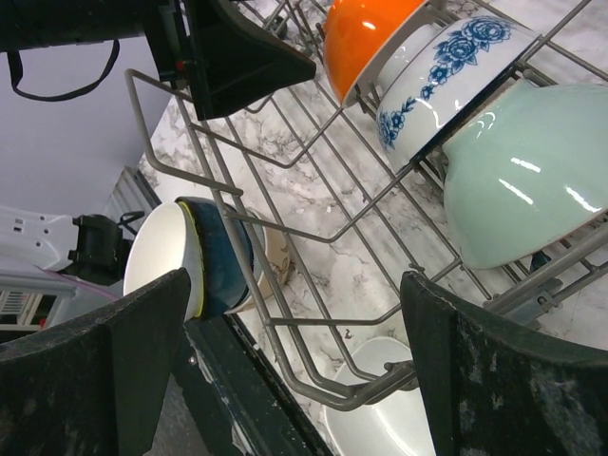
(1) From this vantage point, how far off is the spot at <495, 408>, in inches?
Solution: 2.9 in
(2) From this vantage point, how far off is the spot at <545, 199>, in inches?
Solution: 6.2 in
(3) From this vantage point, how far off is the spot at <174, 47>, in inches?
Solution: 8.4 in
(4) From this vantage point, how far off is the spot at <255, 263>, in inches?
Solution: 13.9 in
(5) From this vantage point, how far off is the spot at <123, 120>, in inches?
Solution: 28.9 in
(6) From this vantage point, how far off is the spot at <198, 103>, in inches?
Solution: 8.8 in
